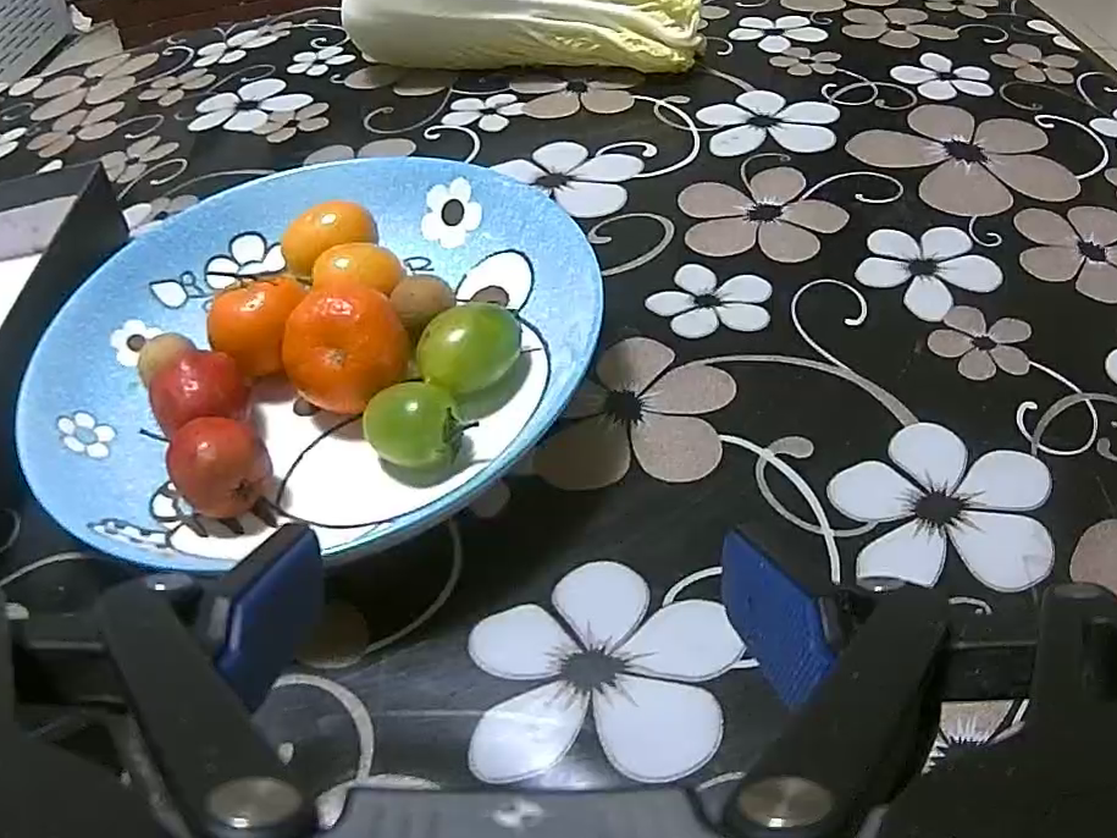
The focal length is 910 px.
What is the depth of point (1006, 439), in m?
0.258
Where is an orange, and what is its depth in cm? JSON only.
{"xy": [348, 348], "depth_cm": 27.6}
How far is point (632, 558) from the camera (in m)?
0.247
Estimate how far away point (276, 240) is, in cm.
36.7
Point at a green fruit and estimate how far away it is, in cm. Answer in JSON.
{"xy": [470, 343], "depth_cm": 28.1}
